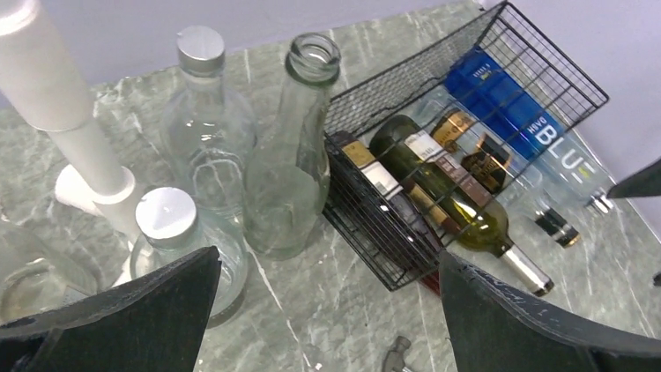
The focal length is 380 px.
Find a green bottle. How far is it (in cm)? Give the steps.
Position in the image: (467, 203)
Edges: (379, 129), (550, 289)
Span in the image = sqrt((550 - 379)**2 + (289 - 129)**2) = 234 px
Real span ~ 29.0 cm
Distance = focal length * real span / span in the image = 380 * 29.0 / 234 = 47.1 cm
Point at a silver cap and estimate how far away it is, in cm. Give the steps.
Position in the image: (200, 43)
Edges: (200, 26), (200, 75)
Span in the image = 75 - 26 = 49 px
Real span ~ 3.6 cm
Distance = focal length * real span / span in the image = 380 * 3.6 / 49 = 27.9 cm
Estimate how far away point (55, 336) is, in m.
0.07
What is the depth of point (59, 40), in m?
0.17
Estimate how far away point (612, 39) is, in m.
0.61
